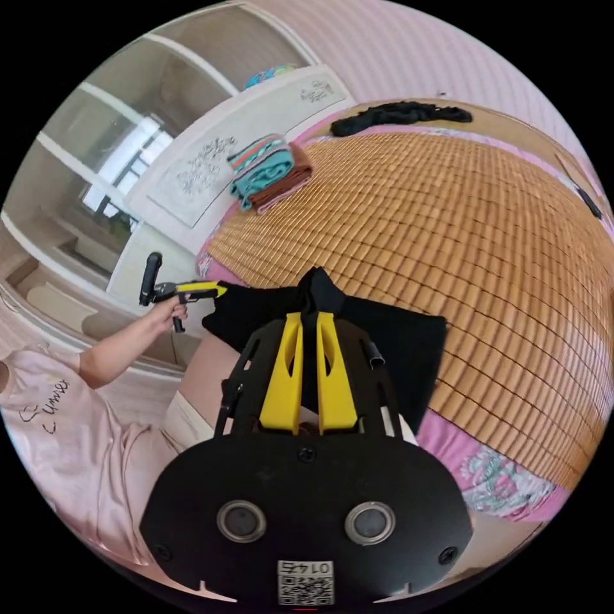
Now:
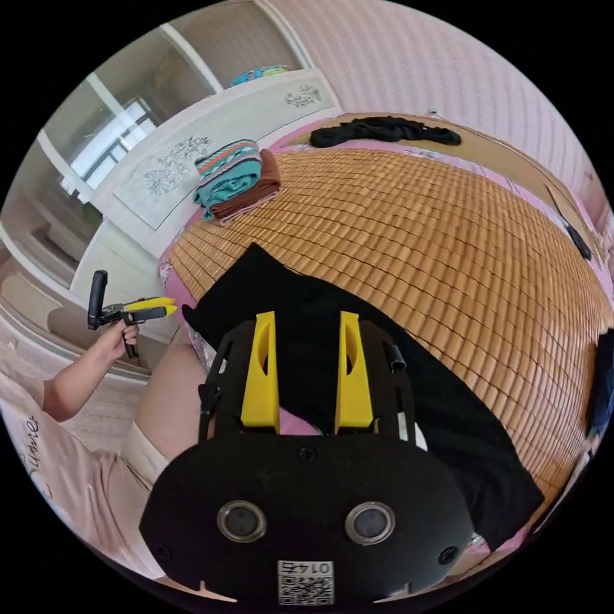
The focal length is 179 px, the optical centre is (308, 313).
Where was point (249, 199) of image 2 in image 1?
[285, 186]
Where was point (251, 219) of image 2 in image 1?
[288, 204]
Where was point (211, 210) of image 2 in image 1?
[249, 199]
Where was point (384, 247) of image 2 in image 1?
[417, 209]
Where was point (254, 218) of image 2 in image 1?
[291, 202]
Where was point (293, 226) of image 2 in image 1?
[330, 204]
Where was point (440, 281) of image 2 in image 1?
[472, 234]
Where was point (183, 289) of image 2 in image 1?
[227, 274]
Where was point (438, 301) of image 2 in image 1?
[474, 250]
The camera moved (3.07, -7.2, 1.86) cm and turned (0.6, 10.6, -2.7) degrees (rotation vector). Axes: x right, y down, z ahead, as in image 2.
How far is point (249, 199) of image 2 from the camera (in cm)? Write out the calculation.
Match in image 1: (285, 186)
Lens distortion: too large to triangulate
Depth ~ 49.4 cm
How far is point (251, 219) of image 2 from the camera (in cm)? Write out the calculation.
Match in image 1: (288, 204)
Lens distortion: too large to triangulate
Depth ~ 50.5 cm
